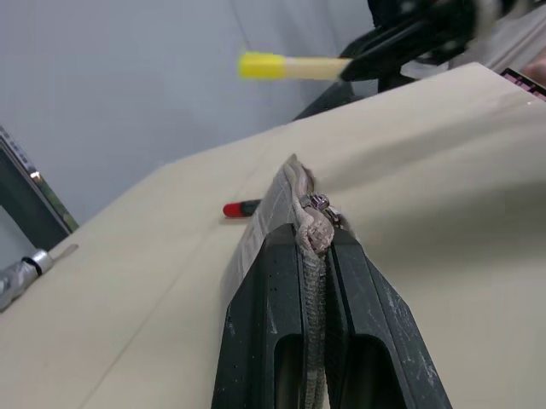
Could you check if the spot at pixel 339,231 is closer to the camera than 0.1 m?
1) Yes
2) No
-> 1) Yes
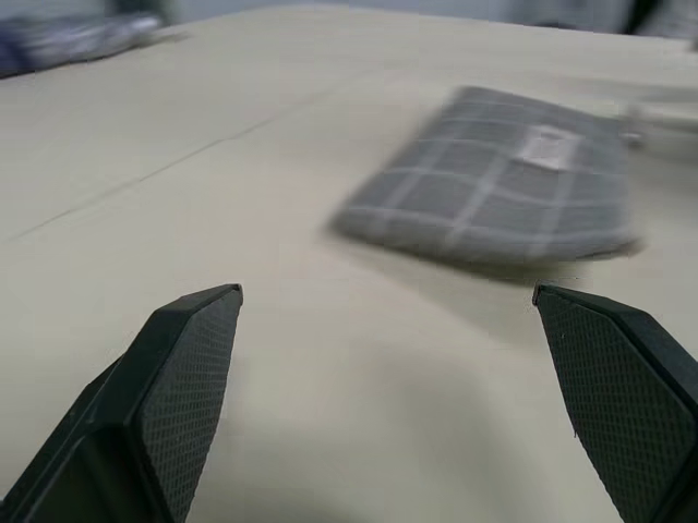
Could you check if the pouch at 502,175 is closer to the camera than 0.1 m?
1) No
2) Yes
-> 1) No
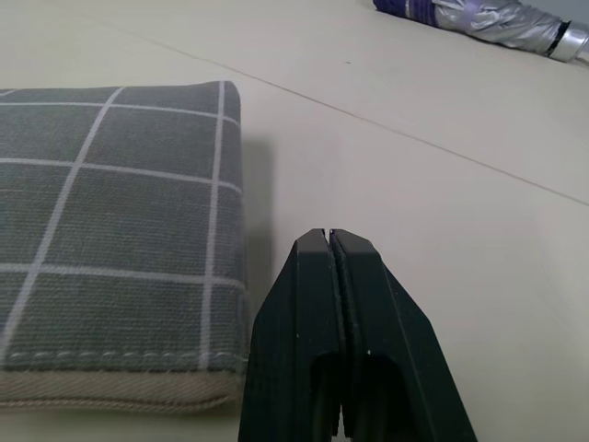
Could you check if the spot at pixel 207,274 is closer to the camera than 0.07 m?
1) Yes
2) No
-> 2) No
